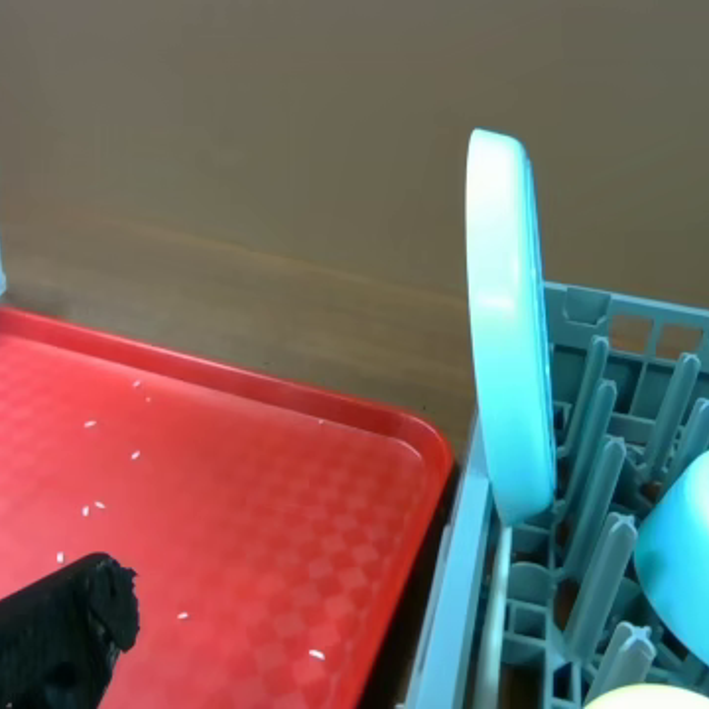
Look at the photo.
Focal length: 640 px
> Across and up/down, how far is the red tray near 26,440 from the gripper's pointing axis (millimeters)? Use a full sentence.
The in-plane displacement from the gripper axis to the red tray near 26,440 amounts to 238 mm left and 130 mm down.
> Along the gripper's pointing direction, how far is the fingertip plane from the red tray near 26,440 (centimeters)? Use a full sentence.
Along where the gripper points, the separation between its tips and the red tray near 26,440 is 24.4 cm.
